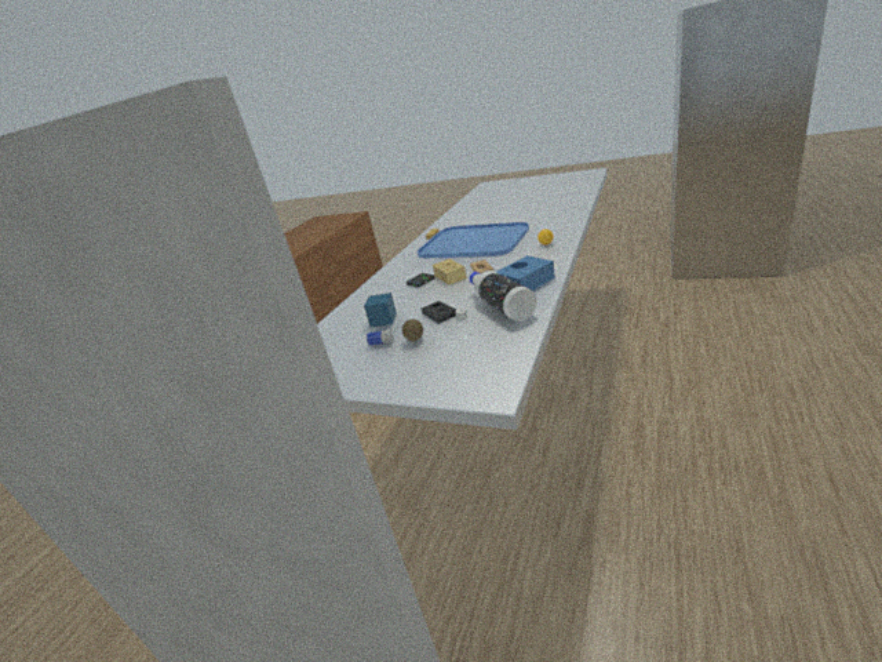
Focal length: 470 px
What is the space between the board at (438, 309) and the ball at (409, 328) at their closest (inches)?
1.9 inches
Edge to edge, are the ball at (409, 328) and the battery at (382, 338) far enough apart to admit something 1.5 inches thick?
No
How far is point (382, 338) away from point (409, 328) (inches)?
2.6 inches
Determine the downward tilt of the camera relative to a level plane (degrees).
28 degrees
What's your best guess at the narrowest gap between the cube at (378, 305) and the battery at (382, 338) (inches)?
2.6 inches
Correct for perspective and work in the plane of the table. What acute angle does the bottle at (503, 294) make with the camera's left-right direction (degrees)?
65 degrees
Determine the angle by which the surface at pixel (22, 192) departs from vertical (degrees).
0 degrees
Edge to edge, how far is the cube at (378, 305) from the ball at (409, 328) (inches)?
3.2 inches
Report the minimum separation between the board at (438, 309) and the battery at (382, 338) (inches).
3.7 inches
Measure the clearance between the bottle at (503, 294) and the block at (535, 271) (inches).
0.5 inches
